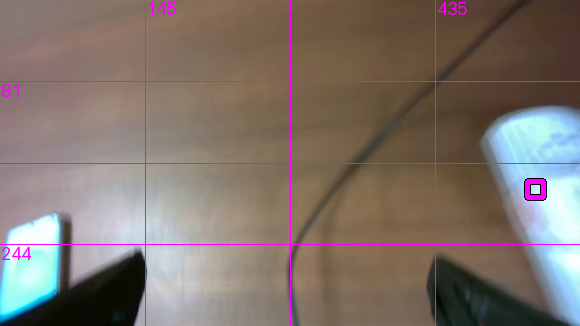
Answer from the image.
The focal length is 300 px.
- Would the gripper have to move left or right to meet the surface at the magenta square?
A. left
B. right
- B.
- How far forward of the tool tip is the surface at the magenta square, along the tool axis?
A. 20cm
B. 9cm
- B.
